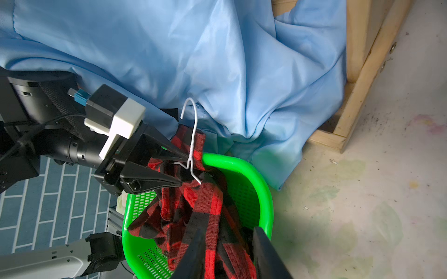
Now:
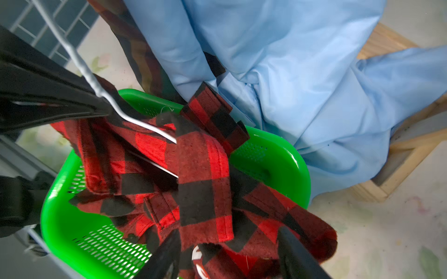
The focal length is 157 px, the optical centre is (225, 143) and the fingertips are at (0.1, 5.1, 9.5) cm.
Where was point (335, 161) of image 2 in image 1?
[281, 129]
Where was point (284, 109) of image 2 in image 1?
[223, 107]
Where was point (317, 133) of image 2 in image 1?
[255, 112]
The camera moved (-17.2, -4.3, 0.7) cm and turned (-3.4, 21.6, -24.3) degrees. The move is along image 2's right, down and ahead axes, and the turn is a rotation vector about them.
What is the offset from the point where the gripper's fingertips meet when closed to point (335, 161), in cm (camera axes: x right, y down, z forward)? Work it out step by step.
In image 1: (281, 129)
Lens distortion: small
Without the rotation = (281, 129) rotated by (3.4, -21.6, 24.3) degrees = (224, 132)
Disparity in x = 224 - 335 = -111 px
Pixels from centre = 224 - 225 = -1 px
Depth = (focal length * move right - pixels from centre * move ahead) / disparity = (157 * (-17.2) - (-1) * 0.7) / (-111) = (-2700.4 - (-0.7)) / (-111) = -2699.7 / (-111) = 24.3 cm
Right of the camera ~ 17.1 cm
Down from the camera ~ 2.6 cm
Offset = (right, down, depth) - fingertips = (17.1, 2.6, 24.3) - (0.1, 5.1, 9.5) = (17.0, -2.5, 14.8) cm
Would closing now pinch that exact spot? no
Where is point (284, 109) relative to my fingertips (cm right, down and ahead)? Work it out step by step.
In image 1: (223, 107)
Lens distortion: small
Without the rotation = (223, 107) rotated by (3.4, -21.6, 24.3) degrees = (181, 84)
Disparity in x = 181 - 284 = -103 px
Pixels from centre = 181 - 225 = -44 px
Depth = (focal length * move right - pixels from centre * move ahead) / disparity = (157 * (-17.2) - (-44) * 0.7) / (-103) = (-2700.4 - (-30.8)) / (-103) = -2669.6 / (-103) = 25.9 cm
Right of the camera ~ 9.8 cm
Down from the camera ~ -5.2 cm
Offset = (right, down, depth) - fingertips = (9.8, -5.2, 25.9) - (0.1, 5.1, 9.5) = (9.7, -10.3, 16.4) cm
Would closing now pinch that exact spot? no
